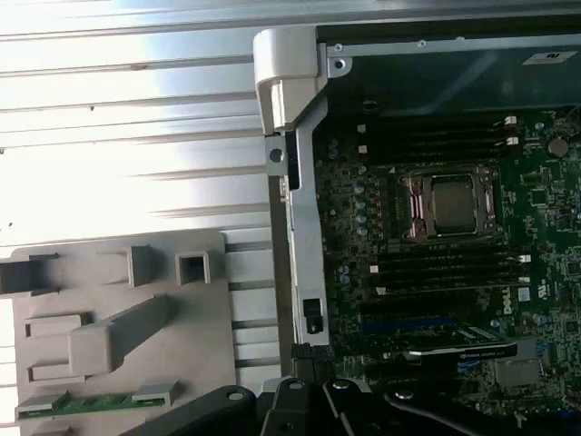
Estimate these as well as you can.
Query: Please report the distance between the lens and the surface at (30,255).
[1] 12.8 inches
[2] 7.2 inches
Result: 1
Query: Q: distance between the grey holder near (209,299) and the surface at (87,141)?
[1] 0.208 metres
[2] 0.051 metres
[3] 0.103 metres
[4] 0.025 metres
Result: 1
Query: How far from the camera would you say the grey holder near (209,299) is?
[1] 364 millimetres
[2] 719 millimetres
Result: 1
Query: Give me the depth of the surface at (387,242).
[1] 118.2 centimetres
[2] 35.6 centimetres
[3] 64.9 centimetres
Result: 2
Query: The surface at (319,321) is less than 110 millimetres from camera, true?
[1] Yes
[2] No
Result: 2
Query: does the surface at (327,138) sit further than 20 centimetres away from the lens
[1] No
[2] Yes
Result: 2
